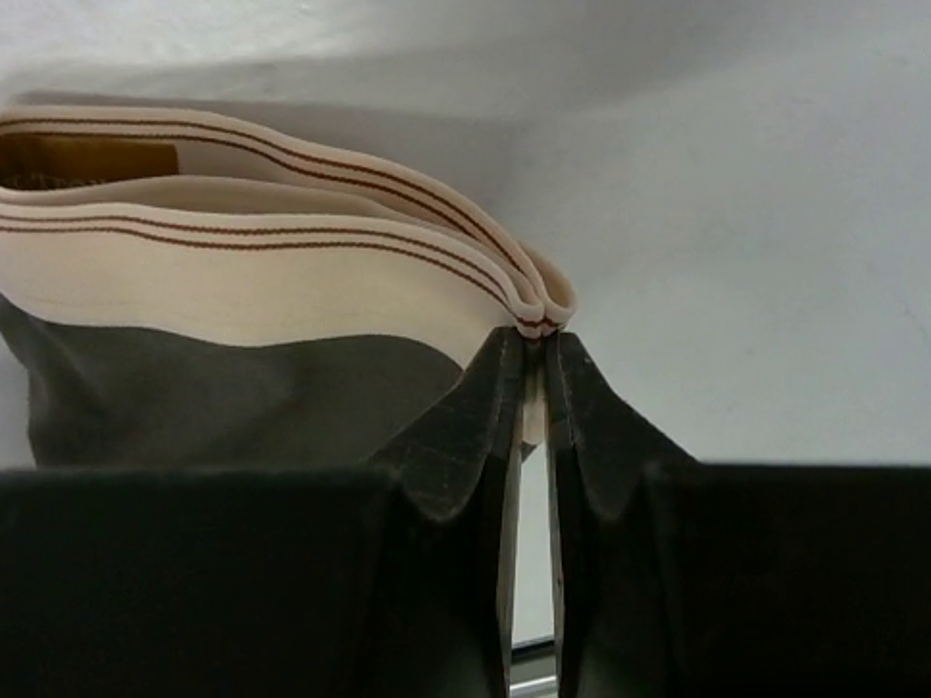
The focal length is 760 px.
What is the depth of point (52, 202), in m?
0.151
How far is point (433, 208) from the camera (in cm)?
15.1
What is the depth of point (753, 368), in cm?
25.3
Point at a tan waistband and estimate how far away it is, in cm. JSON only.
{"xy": [204, 225], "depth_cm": 14.8}
